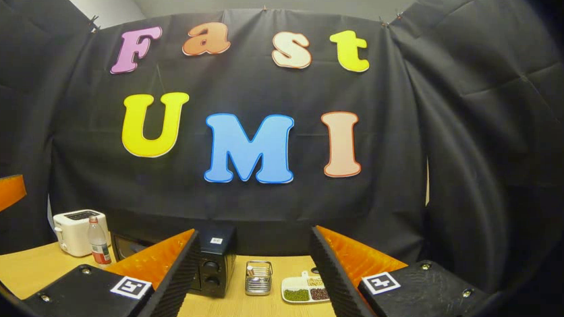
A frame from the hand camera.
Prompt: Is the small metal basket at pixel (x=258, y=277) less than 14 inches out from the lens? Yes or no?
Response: no

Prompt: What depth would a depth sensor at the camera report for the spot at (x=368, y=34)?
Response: 38.1 inches

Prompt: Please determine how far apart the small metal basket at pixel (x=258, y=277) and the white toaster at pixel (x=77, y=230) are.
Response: 24.8 inches

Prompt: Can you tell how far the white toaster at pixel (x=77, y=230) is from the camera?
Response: 17.5 inches

